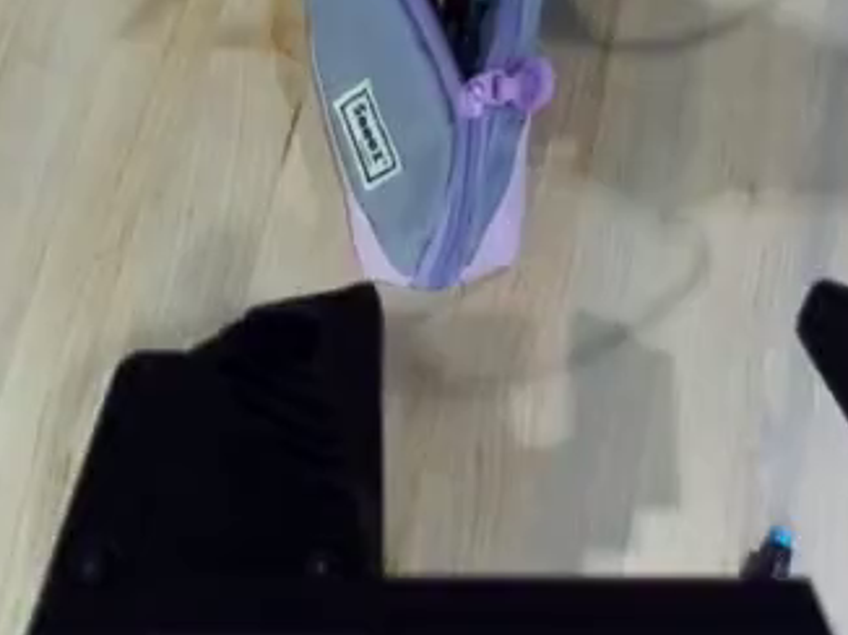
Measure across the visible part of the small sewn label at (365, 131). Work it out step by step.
True size: about 3.9 cm
Opposite edges: (350, 92), (385, 182)
Apparent size = sqrt((385 - 350)^2 + (182 - 92)^2) = 97 px
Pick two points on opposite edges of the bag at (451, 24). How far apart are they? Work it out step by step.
True size: about 9.1 cm
Opposite edges: (311, 29), (537, 22)
Apparent size = sqrt((537 - 311)^2 + (29 - 22)^2) = 226 px
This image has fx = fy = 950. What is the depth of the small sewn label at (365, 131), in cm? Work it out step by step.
Distance = focal length * true size / apparent size = 950 * 3.9 / 97 = 38.2 cm
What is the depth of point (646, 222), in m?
0.428
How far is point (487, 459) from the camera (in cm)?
40.7
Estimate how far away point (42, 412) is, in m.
0.408
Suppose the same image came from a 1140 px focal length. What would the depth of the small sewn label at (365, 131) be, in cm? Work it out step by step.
Distance = focal length * true size / apparent size = 1140 * 3.9 / 97 = 45.8 cm
